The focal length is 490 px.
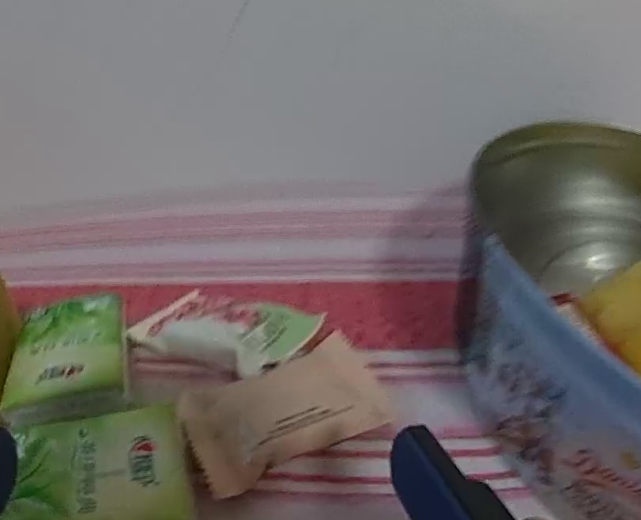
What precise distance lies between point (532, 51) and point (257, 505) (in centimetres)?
31.4

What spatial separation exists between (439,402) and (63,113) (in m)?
0.32

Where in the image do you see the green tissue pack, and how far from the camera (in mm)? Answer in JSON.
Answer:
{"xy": [97, 484], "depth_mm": 128}

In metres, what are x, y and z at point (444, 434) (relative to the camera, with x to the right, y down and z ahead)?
(0.049, 0.063, 0.169)

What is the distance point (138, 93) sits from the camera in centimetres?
31.0

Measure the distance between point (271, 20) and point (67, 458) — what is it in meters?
0.27

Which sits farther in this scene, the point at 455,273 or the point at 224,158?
the point at 224,158

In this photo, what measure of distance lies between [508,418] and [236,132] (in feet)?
0.84

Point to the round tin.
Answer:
(612,453)

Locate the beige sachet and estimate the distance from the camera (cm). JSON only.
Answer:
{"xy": [279, 421], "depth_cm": 16.1}

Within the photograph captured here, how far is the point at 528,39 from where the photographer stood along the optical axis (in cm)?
28.5

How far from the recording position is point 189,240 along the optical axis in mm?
295

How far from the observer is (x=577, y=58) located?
0.29 meters

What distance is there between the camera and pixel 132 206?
344 mm

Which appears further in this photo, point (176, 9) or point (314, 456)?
point (176, 9)

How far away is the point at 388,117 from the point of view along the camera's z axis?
32.1 cm

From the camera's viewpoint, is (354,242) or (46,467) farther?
(354,242)

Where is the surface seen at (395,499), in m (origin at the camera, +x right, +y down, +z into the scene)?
(0.028, 0.078, 0.147)

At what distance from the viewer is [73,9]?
0.27 meters

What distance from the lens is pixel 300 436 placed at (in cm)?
15.8
